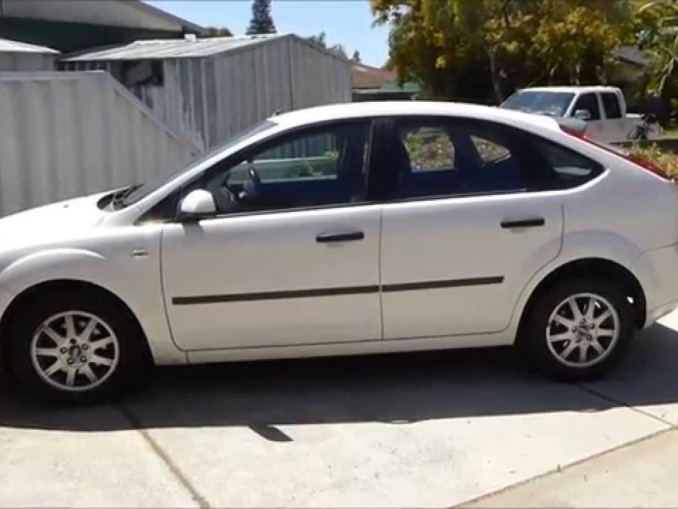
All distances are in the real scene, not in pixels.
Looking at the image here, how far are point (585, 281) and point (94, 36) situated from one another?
12698 mm

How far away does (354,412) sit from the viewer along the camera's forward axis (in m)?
4.12

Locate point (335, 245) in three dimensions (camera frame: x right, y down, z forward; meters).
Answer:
(-0.02, -0.05, 4.10)

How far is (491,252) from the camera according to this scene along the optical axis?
4171 millimetres

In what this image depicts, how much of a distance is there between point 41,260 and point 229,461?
4.73 feet

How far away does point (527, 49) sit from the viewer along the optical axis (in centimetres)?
2538

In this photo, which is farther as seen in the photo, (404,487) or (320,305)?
(320,305)

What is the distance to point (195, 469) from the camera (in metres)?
3.58

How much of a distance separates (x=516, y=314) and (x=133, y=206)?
215 cm

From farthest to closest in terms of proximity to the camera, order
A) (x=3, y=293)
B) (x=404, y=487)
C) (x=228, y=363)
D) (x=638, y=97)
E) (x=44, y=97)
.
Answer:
(x=638, y=97), (x=44, y=97), (x=228, y=363), (x=3, y=293), (x=404, y=487)

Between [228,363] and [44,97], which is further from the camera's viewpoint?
[44,97]

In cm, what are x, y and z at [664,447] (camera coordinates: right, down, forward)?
(153, 90, 362)

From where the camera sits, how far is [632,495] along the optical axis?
3215 mm

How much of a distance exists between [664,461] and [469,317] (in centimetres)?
123

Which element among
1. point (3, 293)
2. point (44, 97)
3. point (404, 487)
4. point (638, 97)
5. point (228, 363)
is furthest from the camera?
point (638, 97)

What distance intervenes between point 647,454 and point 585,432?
33cm

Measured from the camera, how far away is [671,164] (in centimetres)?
724

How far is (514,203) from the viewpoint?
13.7ft

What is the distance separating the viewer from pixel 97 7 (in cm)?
1470

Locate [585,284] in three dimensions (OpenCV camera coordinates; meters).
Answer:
(1.35, 0.16, 4.25)

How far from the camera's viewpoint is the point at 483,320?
427 cm

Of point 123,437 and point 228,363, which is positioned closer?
point 123,437

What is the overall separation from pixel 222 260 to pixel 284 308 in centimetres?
41
